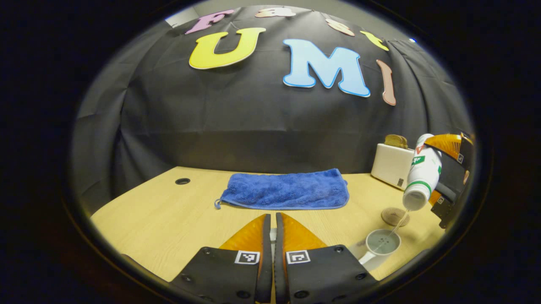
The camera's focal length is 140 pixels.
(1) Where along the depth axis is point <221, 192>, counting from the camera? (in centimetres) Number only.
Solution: 37.5
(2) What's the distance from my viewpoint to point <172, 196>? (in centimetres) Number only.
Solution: 30.3
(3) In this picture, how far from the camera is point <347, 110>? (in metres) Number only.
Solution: 0.486
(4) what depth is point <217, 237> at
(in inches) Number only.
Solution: 7.6
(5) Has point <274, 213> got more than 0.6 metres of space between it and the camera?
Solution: no
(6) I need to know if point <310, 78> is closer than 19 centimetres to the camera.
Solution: no
